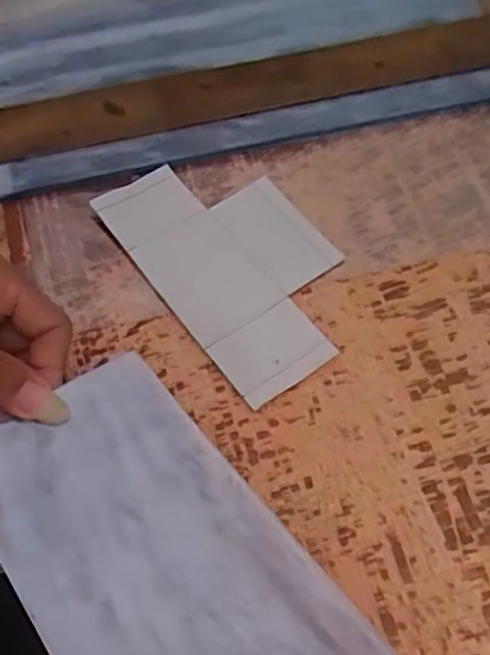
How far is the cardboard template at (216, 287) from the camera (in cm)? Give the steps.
Edge pixels: (160, 167), (321, 366)
Physical span ~ 15.3 cm
Span in the image = sqrt((321 - 160)**2 + (366 - 167)**2) = 256 px
Focal length ~ 620 px
Distance from the camera = focal length * physical span / span in the image = 620 * 15.3 / 256 = 37.1 cm
